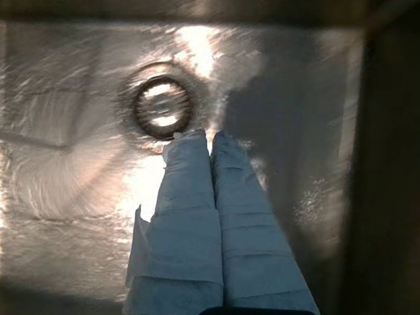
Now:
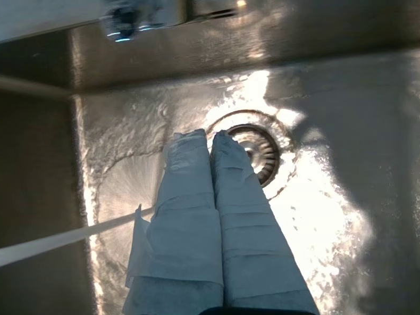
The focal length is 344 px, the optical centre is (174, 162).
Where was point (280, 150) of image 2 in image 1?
[196, 105]
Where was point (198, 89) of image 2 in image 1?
[127, 34]
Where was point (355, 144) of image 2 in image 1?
[259, 108]
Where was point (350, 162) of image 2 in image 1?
[252, 123]
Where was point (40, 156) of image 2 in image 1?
out of view
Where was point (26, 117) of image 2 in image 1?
out of view
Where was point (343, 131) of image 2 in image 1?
[250, 95]
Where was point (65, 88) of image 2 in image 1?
out of view
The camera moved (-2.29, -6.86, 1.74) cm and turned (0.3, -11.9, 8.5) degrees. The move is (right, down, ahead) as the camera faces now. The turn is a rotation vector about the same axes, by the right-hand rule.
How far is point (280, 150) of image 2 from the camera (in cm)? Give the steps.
In image 1: (196, 105)
Lens distortion: small
Corrected for the turn = (196, 105) rotated by (-0.3, 11.9, -8.5) degrees = (260, 97)
Shift in y = 97 - 150 = -53 px
Pixels from centre = 97 - 162 = -65 px
Depth = (focal length × move down - pixels from centre × move ahead) / shift = (344 × (-6.86) - (-65) × 1.74) / (-53) = (-2359.84 - (-113.1)) / (-53) = -2246.74 / (-53) = 42.4 cm
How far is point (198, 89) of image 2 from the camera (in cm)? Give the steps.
In image 1: (127, 34)
Lens distortion: small
Corrected for the turn = (127, 34) rotated by (-0.3, 11.9, -8.5) degrees = (181, 41)
Shift in y = 41 - 89 = -48 px
Pixels from centre = 41 - 162 = -121 px
Depth = (focal length × move down - pixels from centre × move ahead) / shift = (344 × (-6.86) - (-121) × 1.74) / (-48) = (-2359.84 - (-210.54)) / (-48) = -2149.3 / (-48) = 44.8 cm
